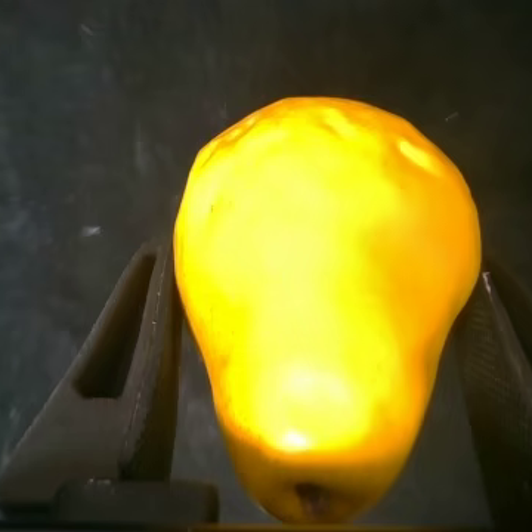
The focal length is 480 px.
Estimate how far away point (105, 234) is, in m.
0.151
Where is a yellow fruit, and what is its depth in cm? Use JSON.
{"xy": [327, 229], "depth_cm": 7.9}
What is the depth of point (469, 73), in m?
0.123
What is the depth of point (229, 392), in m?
0.079
